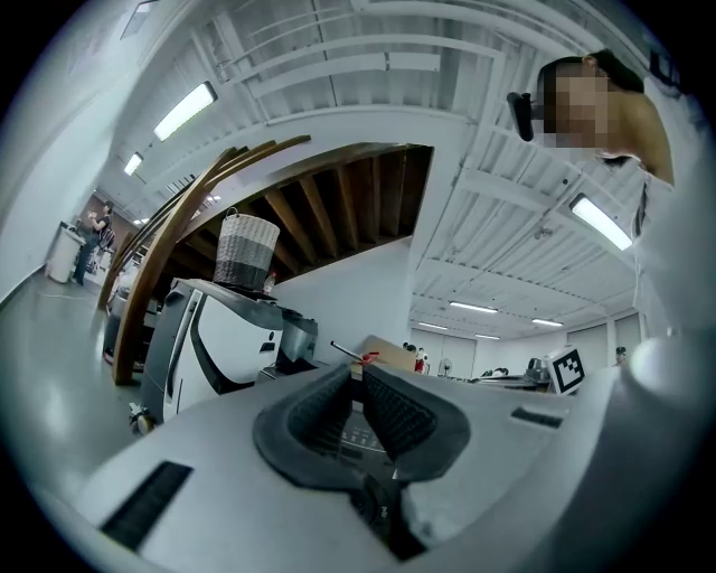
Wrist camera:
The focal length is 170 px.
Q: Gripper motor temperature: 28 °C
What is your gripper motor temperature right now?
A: 28 °C
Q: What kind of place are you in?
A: A large indoor workshop or lab
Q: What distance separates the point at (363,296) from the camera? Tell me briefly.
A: 2.06 m, roughly.
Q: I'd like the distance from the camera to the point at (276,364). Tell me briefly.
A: Looks like 0.56 m.
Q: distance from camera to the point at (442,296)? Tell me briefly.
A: Roughly 4.10 m.
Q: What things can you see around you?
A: I can see a wooden staircase, a two-tone basket, a white and black machine, a black-and-white square marker, ceiling lights and people.
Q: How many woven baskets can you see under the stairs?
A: One
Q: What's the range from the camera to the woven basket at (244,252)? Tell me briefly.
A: 0.86 m, roughly.
